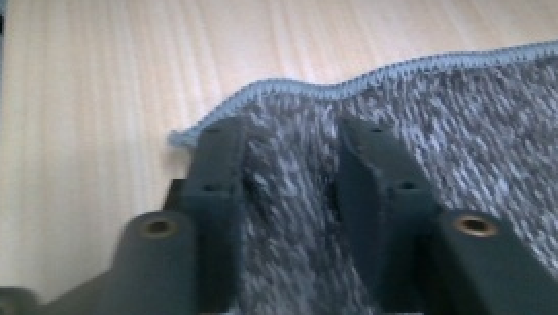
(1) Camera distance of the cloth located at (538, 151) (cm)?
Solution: The camera is 12.5 centimeters from the cloth located at (538, 151).
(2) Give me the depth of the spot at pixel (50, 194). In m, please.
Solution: I'd estimate 0.114 meters.
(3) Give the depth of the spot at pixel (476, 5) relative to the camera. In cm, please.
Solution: Somewhere near 14.7 centimeters.
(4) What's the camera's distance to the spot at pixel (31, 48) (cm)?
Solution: It's 13.3 centimeters away.
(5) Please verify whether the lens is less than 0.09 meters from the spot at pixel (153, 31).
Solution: no
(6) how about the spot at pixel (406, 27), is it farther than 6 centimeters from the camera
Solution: yes
